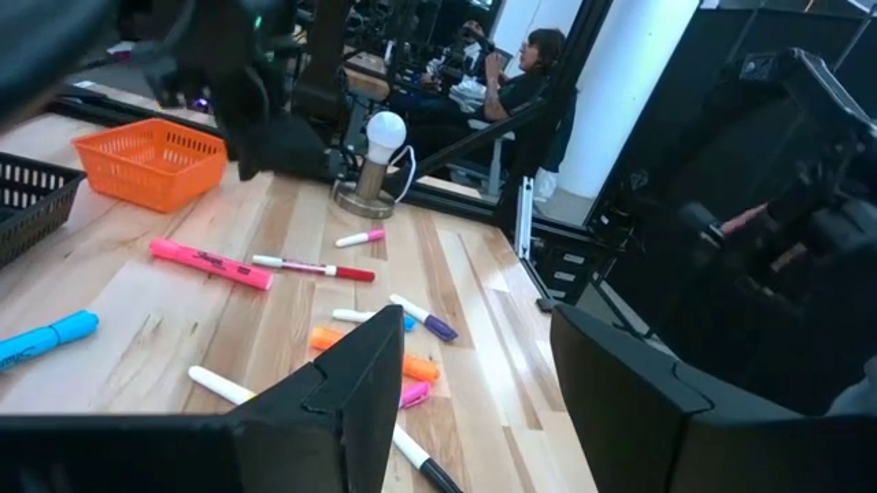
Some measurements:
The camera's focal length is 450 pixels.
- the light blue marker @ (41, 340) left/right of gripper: left
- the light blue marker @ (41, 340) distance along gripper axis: 164 mm
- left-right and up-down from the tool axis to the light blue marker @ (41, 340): 284 mm to the left / 105 mm down
